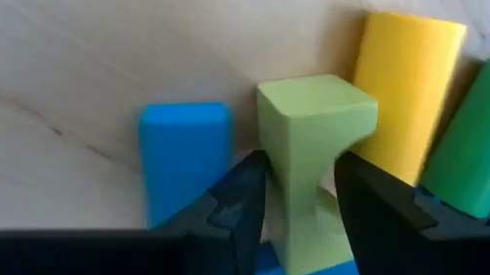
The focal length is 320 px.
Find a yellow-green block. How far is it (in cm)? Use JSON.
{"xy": [317, 113], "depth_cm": 9.1}
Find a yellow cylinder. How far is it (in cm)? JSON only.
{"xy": [411, 44], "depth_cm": 9.8}
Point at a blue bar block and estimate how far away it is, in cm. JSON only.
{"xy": [187, 131], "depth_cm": 9.8}
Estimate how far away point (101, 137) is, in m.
0.105
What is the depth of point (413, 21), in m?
0.096
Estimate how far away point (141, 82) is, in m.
0.103
